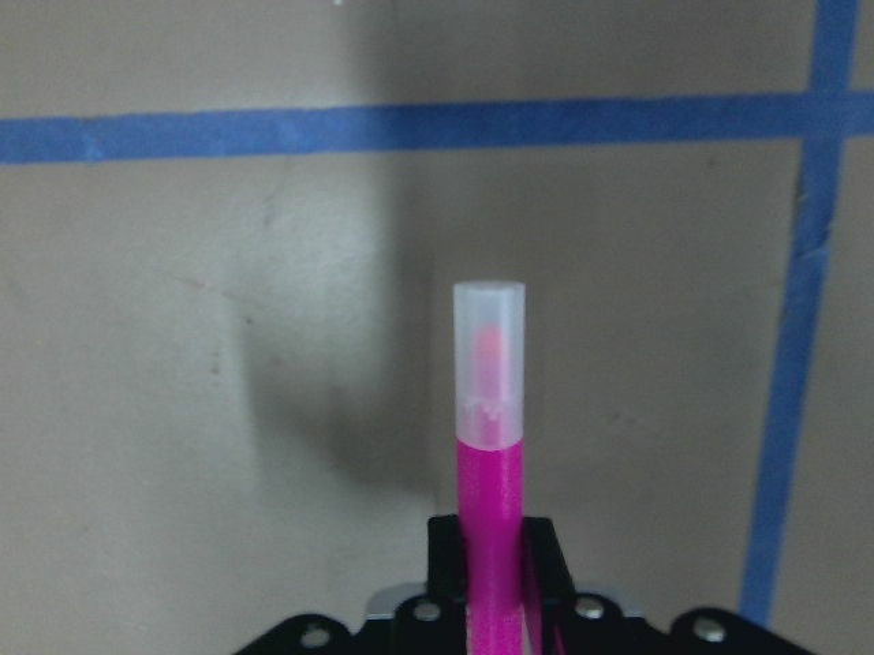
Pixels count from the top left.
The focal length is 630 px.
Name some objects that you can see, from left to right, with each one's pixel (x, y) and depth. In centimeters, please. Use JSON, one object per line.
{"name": "blue tape", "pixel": [620, 120], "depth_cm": 16.2}
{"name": "blue tape", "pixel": [836, 19], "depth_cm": 15.7}

